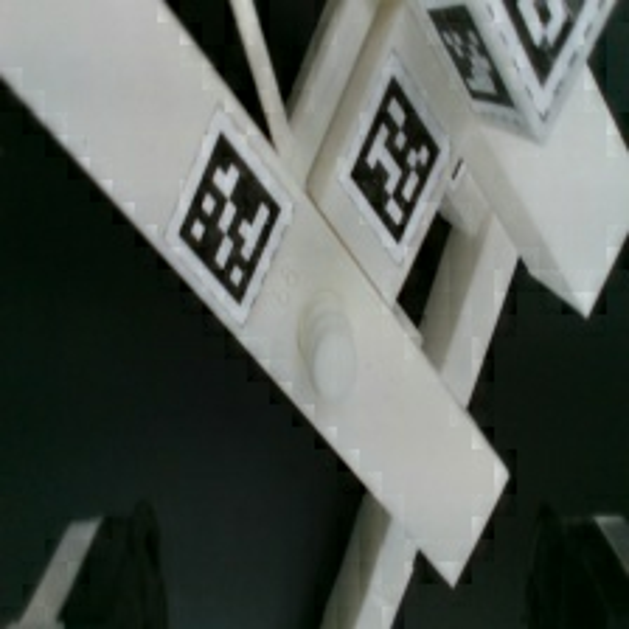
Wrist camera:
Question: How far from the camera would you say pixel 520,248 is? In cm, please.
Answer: 16.6

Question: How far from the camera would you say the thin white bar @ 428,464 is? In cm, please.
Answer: 14.9

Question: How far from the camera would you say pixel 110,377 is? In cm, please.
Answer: 22.2

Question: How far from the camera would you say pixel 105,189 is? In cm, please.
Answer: 11.2

